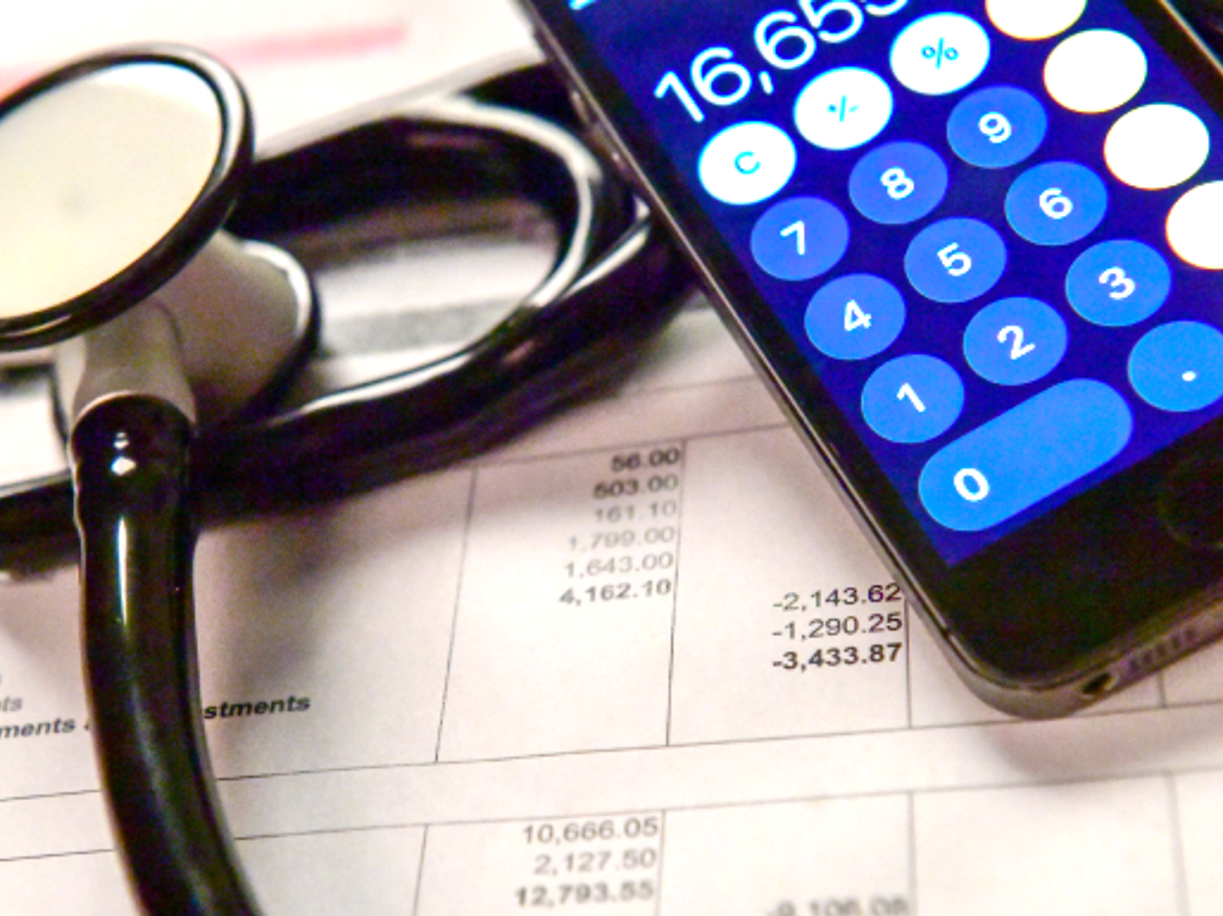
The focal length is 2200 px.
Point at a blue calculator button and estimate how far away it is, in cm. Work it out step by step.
Pixel: (1026, 455)
Opposite edges: (926, 507), (1124, 403)
Size in pixels = sqrt((1124 - 926)^2 + (507 - 403)^2) = 224 px
Actual size ≈ 2.2 cm
Distance = focal length * actual size / size in pixels = 2200 * 2.2 / 224 = 21.6 cm
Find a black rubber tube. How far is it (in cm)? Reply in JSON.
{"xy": [162, 717], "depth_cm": 21.9}
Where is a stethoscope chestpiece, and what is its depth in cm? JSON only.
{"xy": [103, 227], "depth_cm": 24.4}
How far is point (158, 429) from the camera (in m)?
0.237
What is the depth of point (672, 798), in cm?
22.0
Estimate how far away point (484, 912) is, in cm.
21.8
